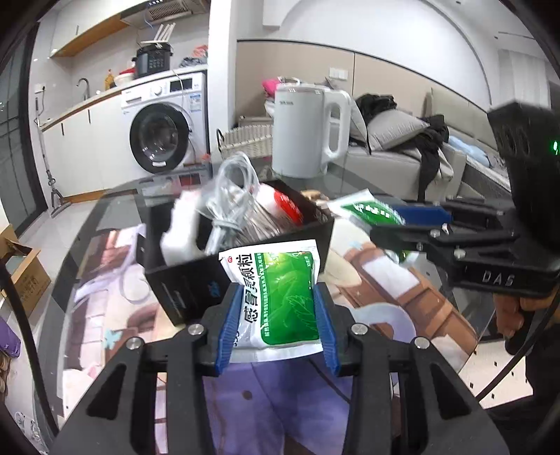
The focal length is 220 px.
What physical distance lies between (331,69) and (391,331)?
6.665 feet

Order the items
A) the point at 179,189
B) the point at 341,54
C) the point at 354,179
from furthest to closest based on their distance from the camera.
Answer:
1. the point at 341,54
2. the point at 354,179
3. the point at 179,189

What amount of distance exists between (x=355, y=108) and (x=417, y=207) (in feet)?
4.597

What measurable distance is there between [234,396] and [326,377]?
0.247 feet

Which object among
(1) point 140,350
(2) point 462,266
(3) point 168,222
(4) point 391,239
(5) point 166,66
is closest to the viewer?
(1) point 140,350

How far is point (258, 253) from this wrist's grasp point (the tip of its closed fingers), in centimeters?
2.7

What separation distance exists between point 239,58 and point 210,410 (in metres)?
2.033

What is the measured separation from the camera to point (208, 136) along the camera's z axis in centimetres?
125.7

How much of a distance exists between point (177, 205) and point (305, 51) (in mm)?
1946

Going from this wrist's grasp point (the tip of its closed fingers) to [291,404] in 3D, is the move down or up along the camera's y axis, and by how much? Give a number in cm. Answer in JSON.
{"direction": "down", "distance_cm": 9.6}

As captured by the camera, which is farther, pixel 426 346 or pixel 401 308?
pixel 401 308

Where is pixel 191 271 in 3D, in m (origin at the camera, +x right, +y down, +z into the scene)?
(-0.068, 0.030, 0.155)

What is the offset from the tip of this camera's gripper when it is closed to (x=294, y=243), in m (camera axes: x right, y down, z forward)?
(0.011, -0.028, 0.019)

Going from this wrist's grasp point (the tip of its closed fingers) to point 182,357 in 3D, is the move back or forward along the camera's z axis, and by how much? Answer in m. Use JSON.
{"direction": "back", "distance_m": 0.070}

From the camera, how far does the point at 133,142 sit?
1.105 m

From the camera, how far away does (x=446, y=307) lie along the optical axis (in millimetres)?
191

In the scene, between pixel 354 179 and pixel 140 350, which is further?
pixel 354 179

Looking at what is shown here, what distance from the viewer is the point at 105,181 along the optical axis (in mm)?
1340

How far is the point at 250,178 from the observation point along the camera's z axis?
198 mm

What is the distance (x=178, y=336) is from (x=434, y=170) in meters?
1.699

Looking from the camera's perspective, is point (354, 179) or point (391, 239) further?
point (354, 179)

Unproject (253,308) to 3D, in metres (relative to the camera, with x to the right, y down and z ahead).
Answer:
(-0.015, 0.044, 0.120)

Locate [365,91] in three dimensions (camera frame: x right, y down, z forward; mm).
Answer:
(806, -1318, 1566)

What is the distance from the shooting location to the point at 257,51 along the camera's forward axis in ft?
4.341

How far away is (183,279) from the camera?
0.156 m

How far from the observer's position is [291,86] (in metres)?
0.392

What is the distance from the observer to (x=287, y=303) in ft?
0.402
